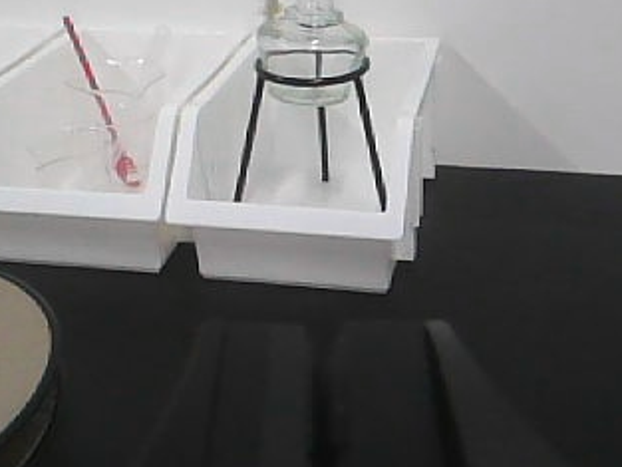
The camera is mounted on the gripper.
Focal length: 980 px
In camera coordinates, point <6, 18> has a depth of 852 mm.
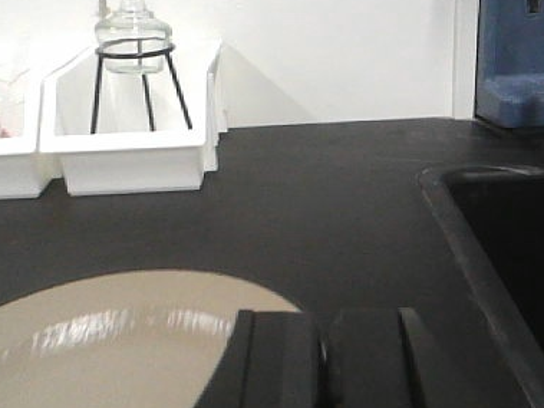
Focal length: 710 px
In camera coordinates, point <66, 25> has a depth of 869 mm.
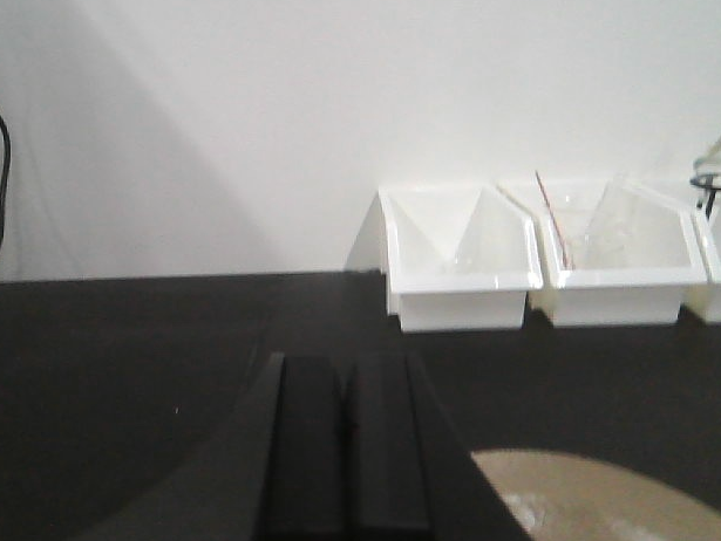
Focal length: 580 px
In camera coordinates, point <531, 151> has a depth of 778 mm.
